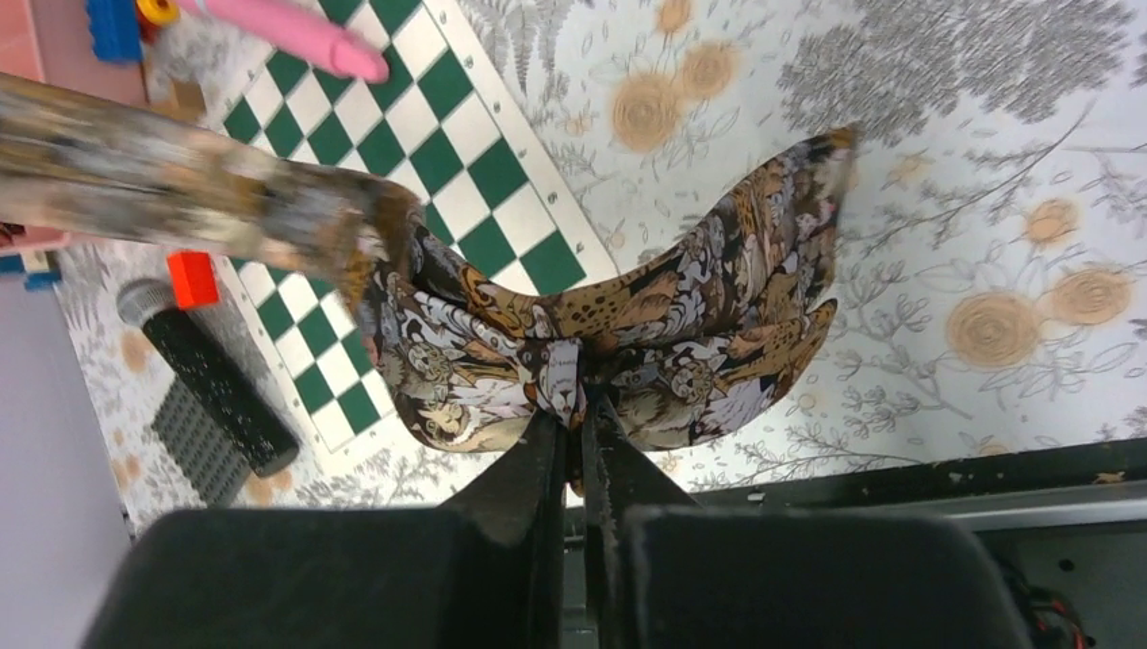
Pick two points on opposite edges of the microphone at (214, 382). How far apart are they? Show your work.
Physical span: about 22.6 cm
Opposite edges: (129, 283), (286, 465)
Apparent span = sqrt((286 - 129)^2 + (465 - 283)^2) = 240 px
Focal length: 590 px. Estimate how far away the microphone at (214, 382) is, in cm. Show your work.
Depth = focal length * physical span / apparent span = 590 * 22.6 / 240 = 55.6 cm
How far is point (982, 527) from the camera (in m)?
0.303
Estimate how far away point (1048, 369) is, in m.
0.284
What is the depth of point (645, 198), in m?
0.358
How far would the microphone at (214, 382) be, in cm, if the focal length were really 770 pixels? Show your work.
Depth = focal length * physical span / apparent span = 770 * 22.6 / 240 = 72.5 cm
